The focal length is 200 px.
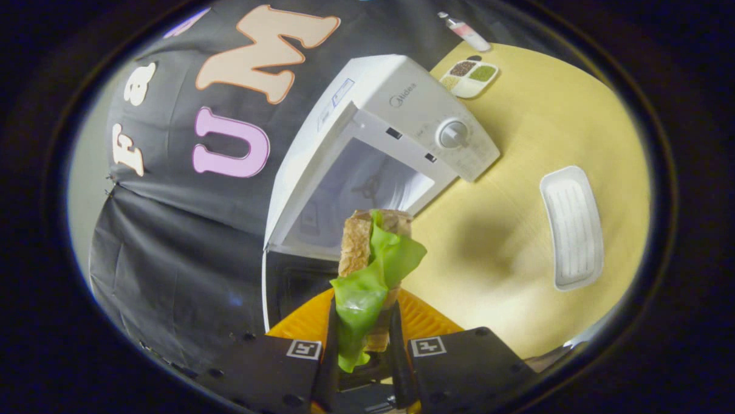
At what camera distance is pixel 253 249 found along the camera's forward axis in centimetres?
79.3

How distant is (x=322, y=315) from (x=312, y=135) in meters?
0.280

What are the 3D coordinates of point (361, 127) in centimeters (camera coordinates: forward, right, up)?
(21.5, -0.7, 10.8)

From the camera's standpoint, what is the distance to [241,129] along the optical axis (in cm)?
45.6

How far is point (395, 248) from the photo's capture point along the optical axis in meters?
0.113

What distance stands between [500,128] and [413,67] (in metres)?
0.239

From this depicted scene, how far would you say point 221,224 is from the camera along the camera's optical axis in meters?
0.745

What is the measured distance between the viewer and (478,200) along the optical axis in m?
0.288

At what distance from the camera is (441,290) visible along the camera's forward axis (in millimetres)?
289

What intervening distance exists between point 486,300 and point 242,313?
1.074m

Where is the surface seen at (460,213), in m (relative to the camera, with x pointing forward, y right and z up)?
(0.312, 0.162, -0.012)

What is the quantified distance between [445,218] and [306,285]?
29.4 cm

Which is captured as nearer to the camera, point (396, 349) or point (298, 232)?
point (396, 349)

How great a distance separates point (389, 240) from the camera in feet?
0.374

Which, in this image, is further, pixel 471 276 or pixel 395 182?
pixel 395 182

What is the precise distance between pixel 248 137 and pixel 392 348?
2.139 feet

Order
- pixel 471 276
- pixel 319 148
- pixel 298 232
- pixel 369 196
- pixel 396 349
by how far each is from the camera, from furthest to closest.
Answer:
pixel 369 196 → pixel 298 232 → pixel 471 276 → pixel 319 148 → pixel 396 349

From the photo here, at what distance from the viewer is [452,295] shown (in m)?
0.270

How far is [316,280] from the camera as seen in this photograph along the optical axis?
1.138 feet

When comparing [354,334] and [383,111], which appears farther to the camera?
[383,111]

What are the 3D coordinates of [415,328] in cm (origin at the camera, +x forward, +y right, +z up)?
(8.0, 2.6, -7.1)

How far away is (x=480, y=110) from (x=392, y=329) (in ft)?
1.436

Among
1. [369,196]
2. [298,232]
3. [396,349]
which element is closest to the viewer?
[396,349]
